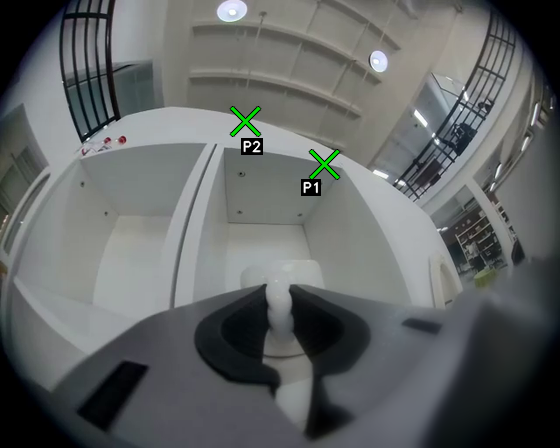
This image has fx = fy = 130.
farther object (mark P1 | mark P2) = Mark P2.
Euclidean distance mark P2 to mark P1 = 127.2cm.
